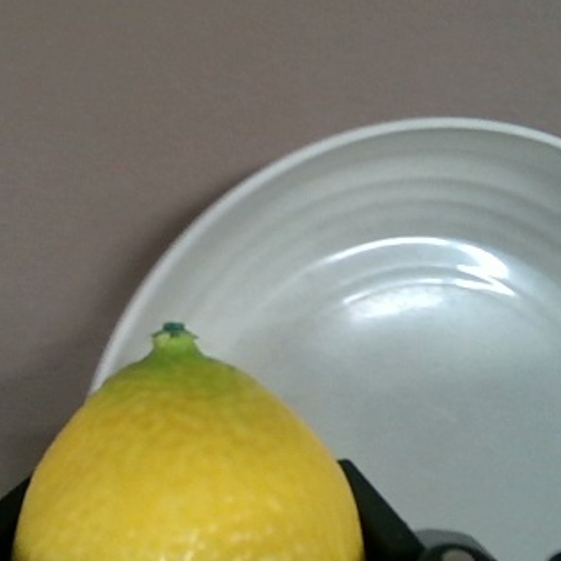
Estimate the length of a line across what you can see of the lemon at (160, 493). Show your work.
Real size ≈ 5.5 cm
Opposite edges: (25, 493), (350, 493)
Size in the image = 350 - 25 = 325 px
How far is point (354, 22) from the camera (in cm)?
20.7
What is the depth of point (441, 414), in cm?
19.2
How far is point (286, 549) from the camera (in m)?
0.099
